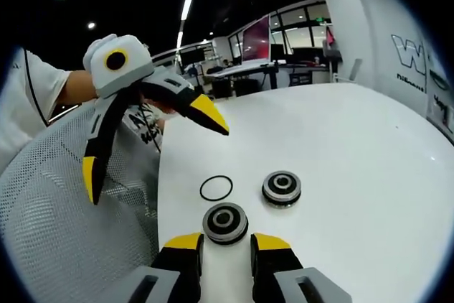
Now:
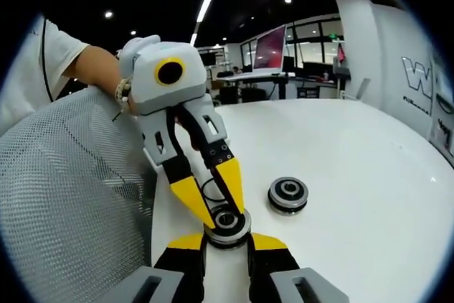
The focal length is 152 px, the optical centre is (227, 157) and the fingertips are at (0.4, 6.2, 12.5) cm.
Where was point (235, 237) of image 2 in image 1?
[231, 234]
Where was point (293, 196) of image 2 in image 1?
[286, 189]
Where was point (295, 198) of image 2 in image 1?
[288, 191]
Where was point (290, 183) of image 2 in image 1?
[282, 177]
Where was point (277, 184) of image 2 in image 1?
[270, 179]
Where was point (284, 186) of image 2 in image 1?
[276, 180]
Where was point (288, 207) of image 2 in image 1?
[282, 201]
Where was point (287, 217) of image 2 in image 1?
[283, 210]
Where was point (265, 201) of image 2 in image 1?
[260, 196]
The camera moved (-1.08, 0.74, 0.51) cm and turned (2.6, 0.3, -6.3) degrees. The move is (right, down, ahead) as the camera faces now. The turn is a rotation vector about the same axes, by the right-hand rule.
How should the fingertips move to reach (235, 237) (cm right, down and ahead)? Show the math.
Same point in image 1: (231, 234)
Lens distortion: small
Corrected for the turn = (231, 234) rotated by (-2.6, -0.3, 6.3) degrees = (221, 243)
Disparity in x = 221 − 235 = -14 px
Pixels from centre = 221 − 227 = -6 px
Depth = (focal length × move right − pixels from centre × move ahead) ÷ disparity = (152 × (-1.08) − (-6) × 0.51) ÷ (-14) = (-164.16 − (-3.06)) ÷ (-14) = -161.1 ÷ (-14) = 11.5 cm
Right of the camera ≈ 0.6 cm
Down from the camera ≈ 6.6 cm
Offset = (right, down, depth) − fingertips = (0.6, 6.6, 11.5) − (0.4, 6.2, 12.5) = (0.2, 0.4, -1.0) cm
Is that point where the fingertips would close? yes
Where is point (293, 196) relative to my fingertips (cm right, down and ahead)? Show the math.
Same point in image 1: (286, 189)
Lens distortion: too large to triangulate
Depth by eye ≈ 13.6 cm
Right of the camera ≈ 6.5 cm
Down from the camera ≈ 3.8 cm
Offset = (right, down, depth) − fingertips = (6.5, 3.8, 13.6) − (0.4, 6.2, 12.5) = (6.1, -2.4, 1.1) cm
Is that point where the fingertips would close? no
